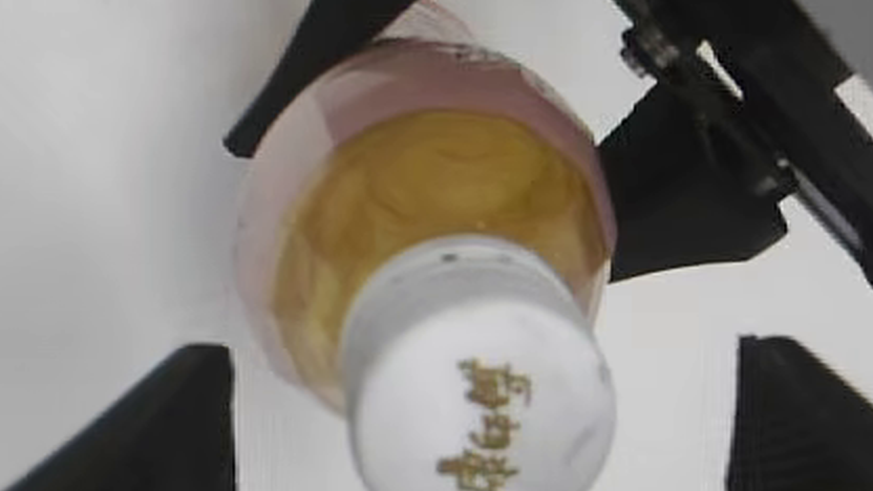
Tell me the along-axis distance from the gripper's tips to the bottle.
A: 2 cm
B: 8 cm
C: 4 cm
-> A
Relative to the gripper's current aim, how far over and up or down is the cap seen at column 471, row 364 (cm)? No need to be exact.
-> left by 0 cm, then up by 1 cm
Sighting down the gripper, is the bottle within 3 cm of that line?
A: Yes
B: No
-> A
